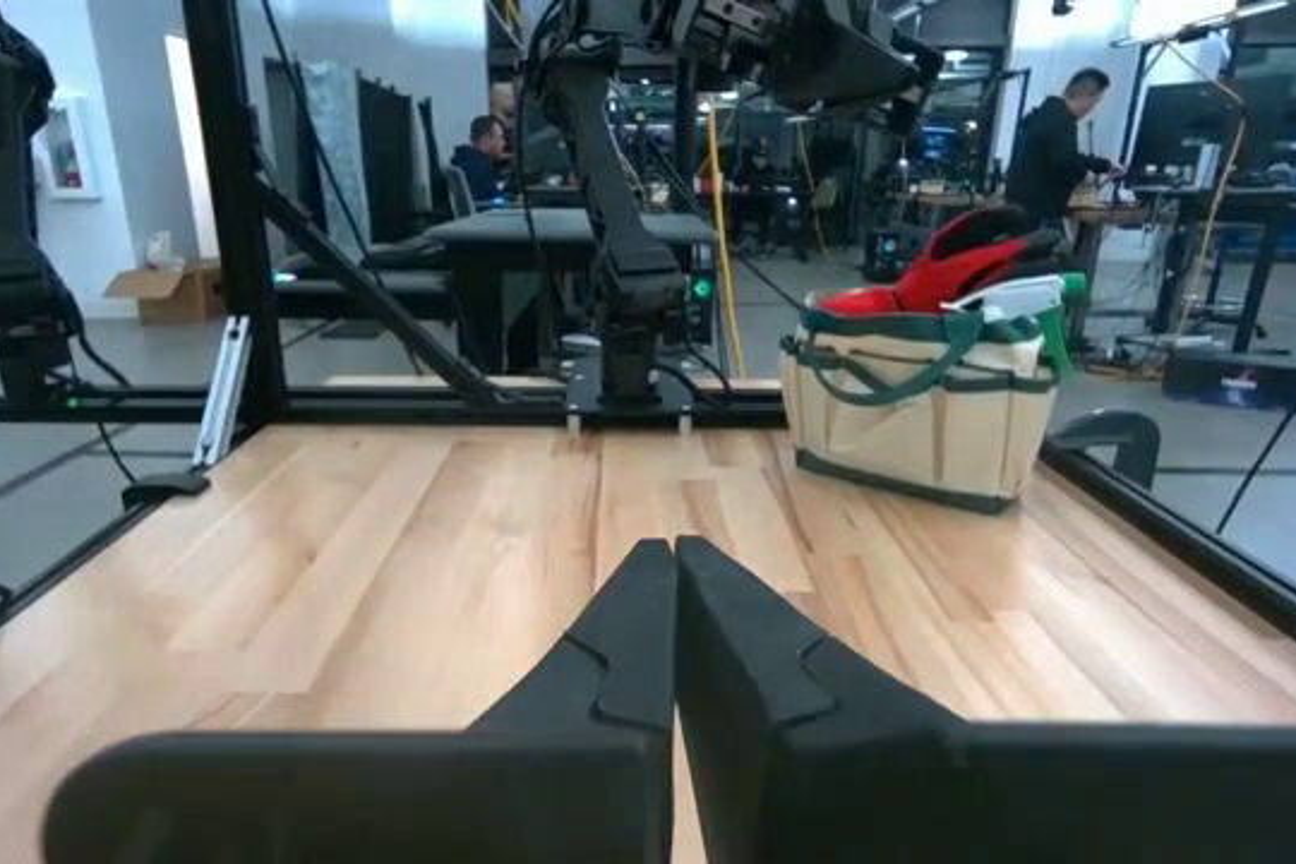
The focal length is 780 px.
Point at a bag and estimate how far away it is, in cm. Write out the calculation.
Position in the image: (918, 392)
Endpoints: (784, 383), (1047, 422)
Span in pixels = √((1047 − 784)² + (422 − 383)²) = 266 px
Physical span ≈ 19.5 cm
Distance from the camera = focal length × physical span ÷ span in pixels = 780 × 19.5 ÷ 266 = 57.2 cm
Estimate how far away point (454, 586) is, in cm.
47.8
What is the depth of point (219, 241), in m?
0.709
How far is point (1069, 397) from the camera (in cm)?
382.5
